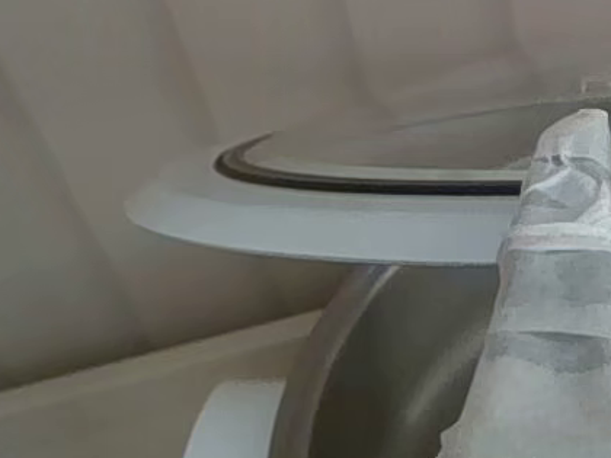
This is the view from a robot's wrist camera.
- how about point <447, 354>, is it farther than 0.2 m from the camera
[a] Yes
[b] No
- [a] Yes
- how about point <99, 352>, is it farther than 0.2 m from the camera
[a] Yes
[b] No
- [a] Yes
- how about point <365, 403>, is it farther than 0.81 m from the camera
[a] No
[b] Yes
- [a] No
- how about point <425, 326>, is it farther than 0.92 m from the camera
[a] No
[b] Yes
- [a] No
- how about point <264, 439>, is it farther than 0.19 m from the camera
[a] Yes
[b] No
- [a] Yes
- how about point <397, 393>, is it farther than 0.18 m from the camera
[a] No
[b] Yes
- [b] Yes
